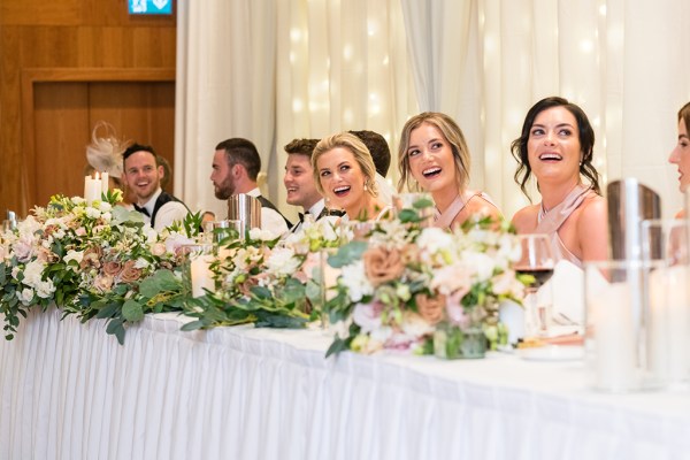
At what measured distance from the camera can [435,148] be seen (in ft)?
16.5

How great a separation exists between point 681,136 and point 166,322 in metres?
1.79

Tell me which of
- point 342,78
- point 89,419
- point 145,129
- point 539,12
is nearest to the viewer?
point 89,419

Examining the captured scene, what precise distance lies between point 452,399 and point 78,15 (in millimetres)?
9648

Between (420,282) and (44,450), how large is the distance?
2.72 meters

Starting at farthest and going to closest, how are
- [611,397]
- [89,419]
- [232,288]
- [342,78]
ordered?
[342,78] > [89,419] > [232,288] > [611,397]

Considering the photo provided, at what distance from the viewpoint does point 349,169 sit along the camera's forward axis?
5.53 m

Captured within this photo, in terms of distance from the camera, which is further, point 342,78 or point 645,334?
point 342,78

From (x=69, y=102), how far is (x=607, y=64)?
709 cm

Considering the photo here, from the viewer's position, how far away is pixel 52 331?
494cm

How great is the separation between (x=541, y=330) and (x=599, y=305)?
639mm

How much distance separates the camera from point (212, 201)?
33.0ft

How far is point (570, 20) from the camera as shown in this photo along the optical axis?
18.9 feet

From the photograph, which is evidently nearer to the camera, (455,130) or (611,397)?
(611,397)

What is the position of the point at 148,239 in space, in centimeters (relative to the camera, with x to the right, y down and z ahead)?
(-69, 3, 448)

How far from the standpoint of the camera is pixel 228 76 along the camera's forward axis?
10383mm

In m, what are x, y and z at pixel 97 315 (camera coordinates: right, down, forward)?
(-0.82, 0.28, 4.25)

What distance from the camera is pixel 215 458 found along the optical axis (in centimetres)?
331

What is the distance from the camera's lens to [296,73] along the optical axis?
978 cm

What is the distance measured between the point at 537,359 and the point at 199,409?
1.25m

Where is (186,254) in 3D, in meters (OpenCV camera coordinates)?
(-0.47, 0.07, 3.81)

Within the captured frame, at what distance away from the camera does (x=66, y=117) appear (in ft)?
37.7
